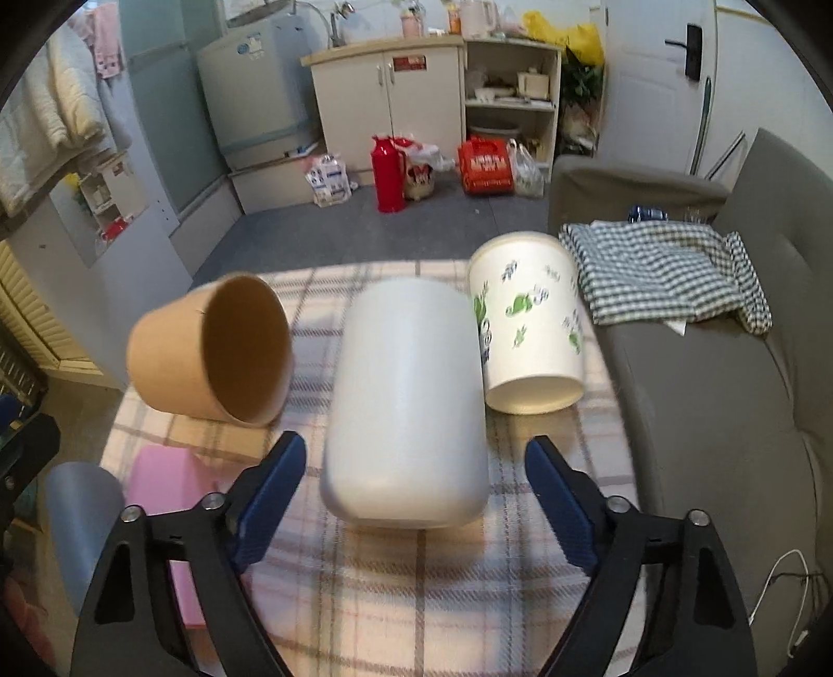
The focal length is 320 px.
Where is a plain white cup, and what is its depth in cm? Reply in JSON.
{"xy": [407, 401], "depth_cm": 11.2}
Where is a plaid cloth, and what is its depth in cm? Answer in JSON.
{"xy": [395, 584], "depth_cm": 12.4}
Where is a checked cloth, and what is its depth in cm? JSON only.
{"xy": [661, 266], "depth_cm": 49.3}
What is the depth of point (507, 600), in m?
0.114
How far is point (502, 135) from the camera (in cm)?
131.1
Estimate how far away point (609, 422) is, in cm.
16.3
